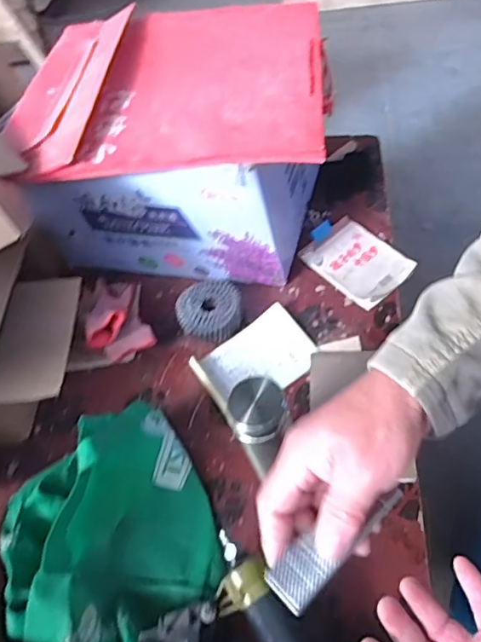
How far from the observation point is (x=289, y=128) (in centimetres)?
72.8

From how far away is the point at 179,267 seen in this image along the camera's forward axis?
99.8 cm

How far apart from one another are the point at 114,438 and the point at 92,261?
1.365 feet

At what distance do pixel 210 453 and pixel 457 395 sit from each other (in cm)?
52.1

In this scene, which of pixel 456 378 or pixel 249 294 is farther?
pixel 249 294

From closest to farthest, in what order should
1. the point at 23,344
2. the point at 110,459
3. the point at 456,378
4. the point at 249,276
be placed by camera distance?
the point at 456,378 → the point at 110,459 → the point at 23,344 → the point at 249,276

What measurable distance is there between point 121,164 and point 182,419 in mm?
382

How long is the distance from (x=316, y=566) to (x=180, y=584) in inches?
16.53

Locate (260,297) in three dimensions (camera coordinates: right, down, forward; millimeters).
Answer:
(49, -50, 961)

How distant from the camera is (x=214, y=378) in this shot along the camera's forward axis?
88.0cm

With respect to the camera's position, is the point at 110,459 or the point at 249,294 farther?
the point at 249,294

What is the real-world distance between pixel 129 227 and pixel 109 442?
0.364 m

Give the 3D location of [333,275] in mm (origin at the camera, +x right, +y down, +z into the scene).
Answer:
(179, -88, 942)

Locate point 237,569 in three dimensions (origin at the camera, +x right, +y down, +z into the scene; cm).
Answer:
(1.0, 26.7, 63.1)

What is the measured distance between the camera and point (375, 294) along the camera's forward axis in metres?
0.890

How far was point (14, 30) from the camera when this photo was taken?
4.207 feet

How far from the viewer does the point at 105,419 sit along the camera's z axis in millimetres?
742

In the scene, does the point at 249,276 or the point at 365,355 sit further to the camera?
the point at 249,276

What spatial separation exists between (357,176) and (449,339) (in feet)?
2.580

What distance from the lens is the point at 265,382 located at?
638 mm

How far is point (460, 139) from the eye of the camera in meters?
2.063

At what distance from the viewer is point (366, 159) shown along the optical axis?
1097 millimetres

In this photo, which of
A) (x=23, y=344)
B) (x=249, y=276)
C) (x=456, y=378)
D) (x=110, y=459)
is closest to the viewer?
(x=456, y=378)
